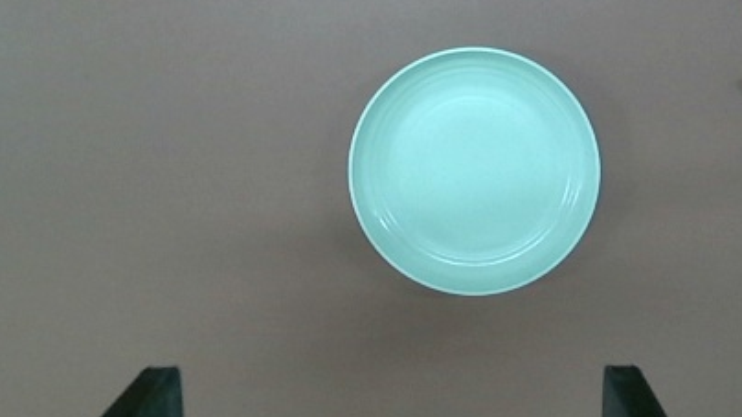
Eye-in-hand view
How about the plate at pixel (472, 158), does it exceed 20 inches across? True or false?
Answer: False.
